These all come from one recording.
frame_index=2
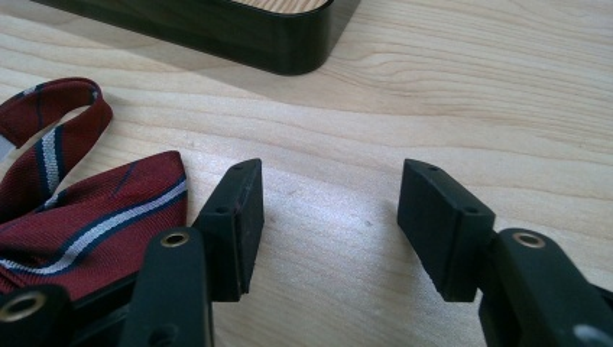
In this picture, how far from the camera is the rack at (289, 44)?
5.0 in
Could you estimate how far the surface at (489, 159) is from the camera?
4.8 in
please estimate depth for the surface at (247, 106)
5.3 in
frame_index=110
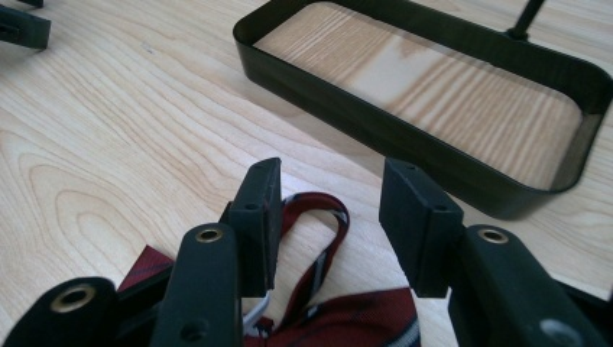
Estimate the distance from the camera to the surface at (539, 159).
6.3 in
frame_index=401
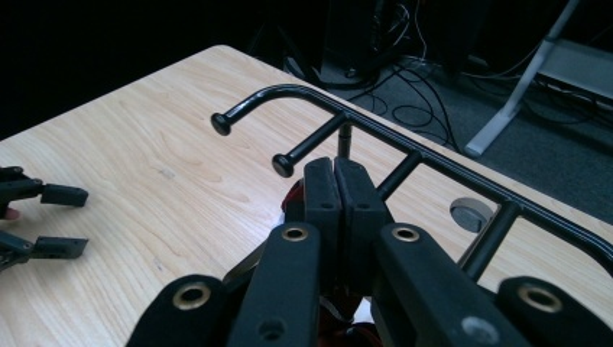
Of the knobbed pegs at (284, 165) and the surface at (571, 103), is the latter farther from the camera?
yes
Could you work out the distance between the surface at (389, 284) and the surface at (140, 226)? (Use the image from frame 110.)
4.9 in
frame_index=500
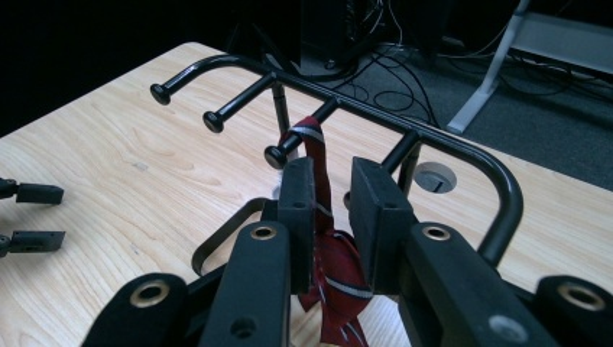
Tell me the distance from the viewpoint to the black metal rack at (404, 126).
5.8 in
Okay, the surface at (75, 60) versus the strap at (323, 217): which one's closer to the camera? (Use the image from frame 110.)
the strap at (323, 217)
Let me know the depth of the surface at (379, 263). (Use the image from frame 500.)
3.2 in
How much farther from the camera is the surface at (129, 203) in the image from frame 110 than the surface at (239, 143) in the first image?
1.6 in
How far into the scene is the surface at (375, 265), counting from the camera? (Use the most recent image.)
3.2 in
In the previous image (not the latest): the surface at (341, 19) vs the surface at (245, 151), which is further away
the surface at (341, 19)
